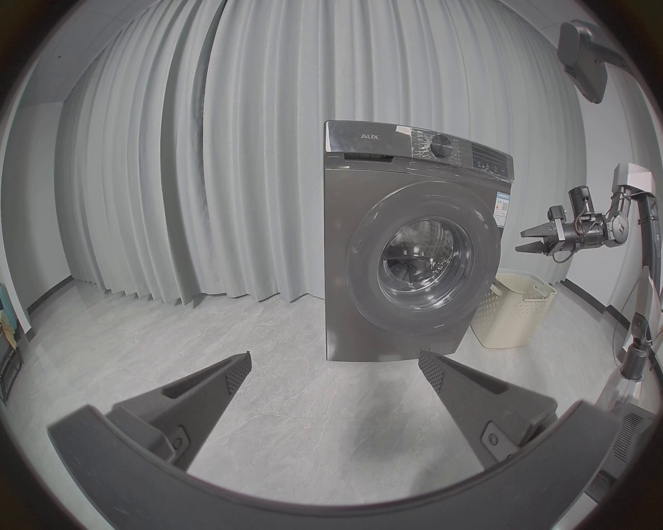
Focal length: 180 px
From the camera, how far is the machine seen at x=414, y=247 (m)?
0.543 m
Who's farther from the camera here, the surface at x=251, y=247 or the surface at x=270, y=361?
the surface at x=251, y=247
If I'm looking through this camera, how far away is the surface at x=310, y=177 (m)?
0.857 m
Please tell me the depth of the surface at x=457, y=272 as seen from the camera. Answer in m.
0.518 m
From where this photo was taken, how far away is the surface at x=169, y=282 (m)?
0.881 m
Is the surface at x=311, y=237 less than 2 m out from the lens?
yes
